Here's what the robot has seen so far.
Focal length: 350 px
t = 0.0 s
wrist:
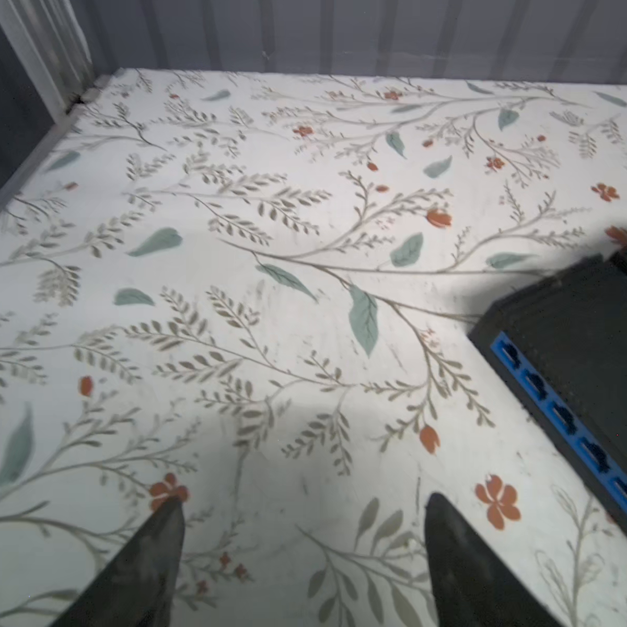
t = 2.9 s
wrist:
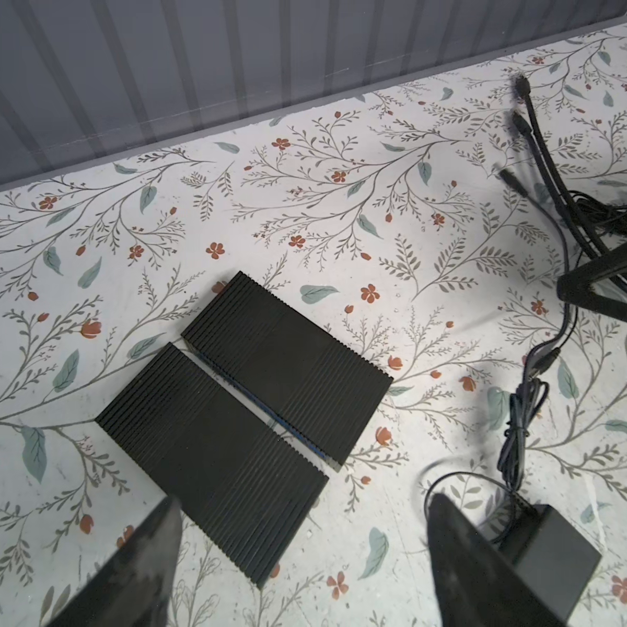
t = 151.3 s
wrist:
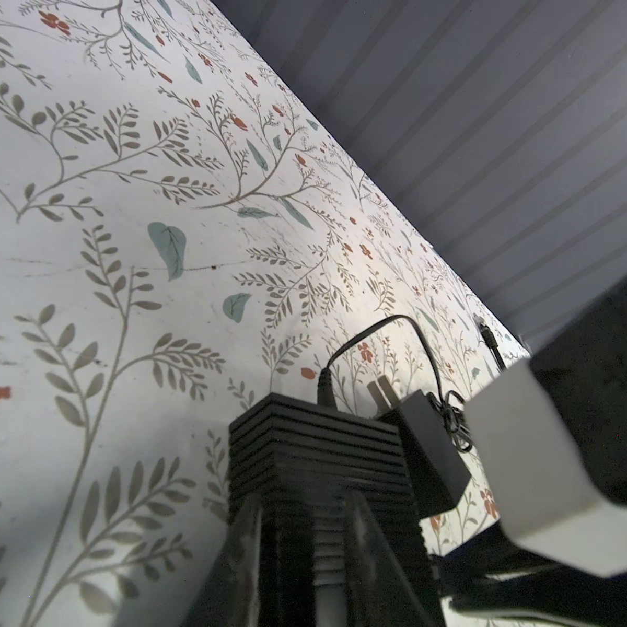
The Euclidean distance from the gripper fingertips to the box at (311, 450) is 21 mm.
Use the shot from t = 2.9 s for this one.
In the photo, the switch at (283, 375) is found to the left of the gripper.
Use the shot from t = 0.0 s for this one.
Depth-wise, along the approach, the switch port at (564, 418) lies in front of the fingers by 42 mm.
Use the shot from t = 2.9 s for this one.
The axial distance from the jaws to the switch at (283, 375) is 136 mm.
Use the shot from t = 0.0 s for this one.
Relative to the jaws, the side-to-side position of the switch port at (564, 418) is 102 mm to the right.
